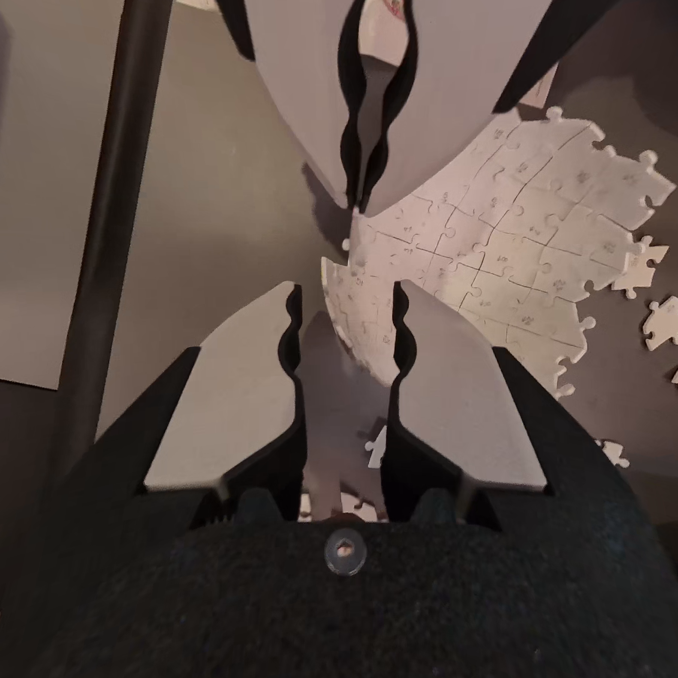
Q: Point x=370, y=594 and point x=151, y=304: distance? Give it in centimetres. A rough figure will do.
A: 20
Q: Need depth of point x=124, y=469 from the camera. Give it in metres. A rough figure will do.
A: 0.07
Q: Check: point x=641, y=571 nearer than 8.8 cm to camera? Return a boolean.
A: true
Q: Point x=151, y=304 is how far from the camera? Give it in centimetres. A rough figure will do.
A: 20
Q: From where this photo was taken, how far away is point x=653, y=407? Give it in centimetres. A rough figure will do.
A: 23
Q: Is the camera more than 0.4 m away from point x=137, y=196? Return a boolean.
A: false
